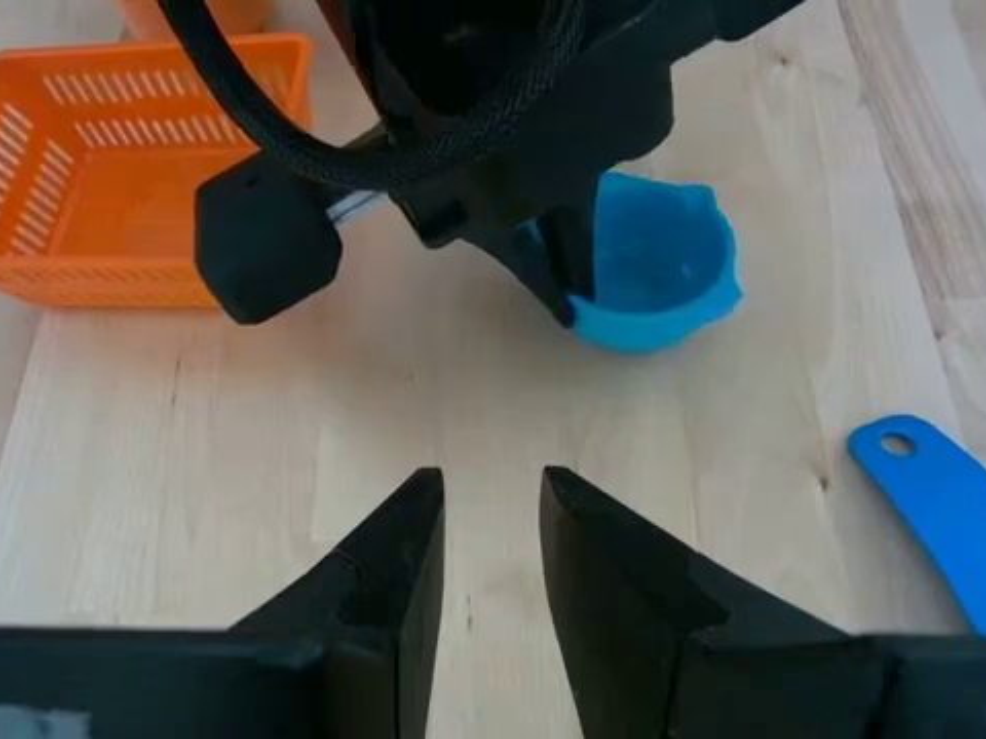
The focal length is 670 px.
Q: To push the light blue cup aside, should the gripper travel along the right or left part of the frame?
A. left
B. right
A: B
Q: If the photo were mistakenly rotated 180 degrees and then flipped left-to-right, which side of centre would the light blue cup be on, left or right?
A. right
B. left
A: A
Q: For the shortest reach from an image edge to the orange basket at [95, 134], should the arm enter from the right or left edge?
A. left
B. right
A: A
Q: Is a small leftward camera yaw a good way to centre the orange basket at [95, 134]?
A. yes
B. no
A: A
